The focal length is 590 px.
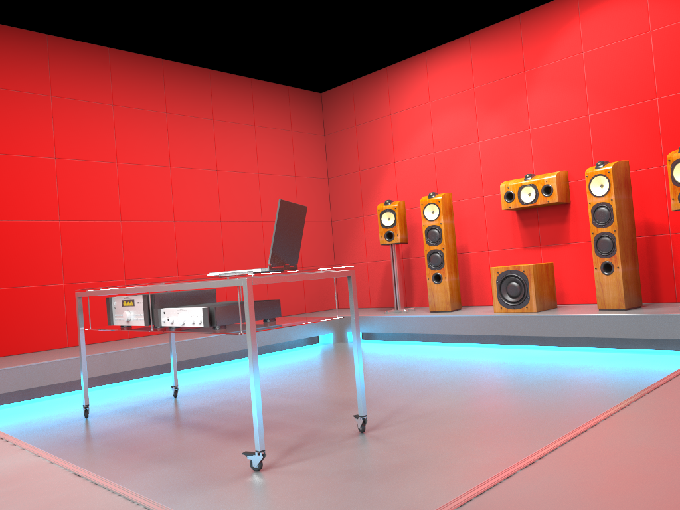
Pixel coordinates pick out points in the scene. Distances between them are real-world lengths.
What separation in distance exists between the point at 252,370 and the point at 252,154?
429 cm

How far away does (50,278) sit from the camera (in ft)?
15.0

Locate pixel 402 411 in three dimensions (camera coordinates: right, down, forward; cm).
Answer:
(29, 73, 274)

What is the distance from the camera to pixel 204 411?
3.08 m

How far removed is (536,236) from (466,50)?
1.86 m

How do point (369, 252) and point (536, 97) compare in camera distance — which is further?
point (369, 252)

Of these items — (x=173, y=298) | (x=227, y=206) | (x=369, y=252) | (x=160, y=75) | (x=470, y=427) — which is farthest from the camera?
(x=369, y=252)

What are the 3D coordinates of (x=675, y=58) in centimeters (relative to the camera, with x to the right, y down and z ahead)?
(240, -141, 422)

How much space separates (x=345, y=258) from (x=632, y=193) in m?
3.10

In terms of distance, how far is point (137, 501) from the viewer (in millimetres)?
1156

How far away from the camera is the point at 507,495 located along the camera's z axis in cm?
105

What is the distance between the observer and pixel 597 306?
4.49m

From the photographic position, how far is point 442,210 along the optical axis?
505cm

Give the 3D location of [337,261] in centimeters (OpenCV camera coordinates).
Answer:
(-3, 8, 673)

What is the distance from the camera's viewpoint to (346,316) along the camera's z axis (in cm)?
554

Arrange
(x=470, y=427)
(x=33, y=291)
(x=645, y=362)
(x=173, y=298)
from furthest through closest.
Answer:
1. (x=33, y=291)
2. (x=645, y=362)
3. (x=173, y=298)
4. (x=470, y=427)

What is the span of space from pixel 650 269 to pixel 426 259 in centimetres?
173

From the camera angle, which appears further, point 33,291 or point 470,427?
point 33,291

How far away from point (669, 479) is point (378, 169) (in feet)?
17.6

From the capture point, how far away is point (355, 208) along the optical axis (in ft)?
21.3

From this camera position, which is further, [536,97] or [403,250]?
[403,250]

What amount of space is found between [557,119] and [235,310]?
11.7ft

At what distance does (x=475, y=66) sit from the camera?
5.37 meters
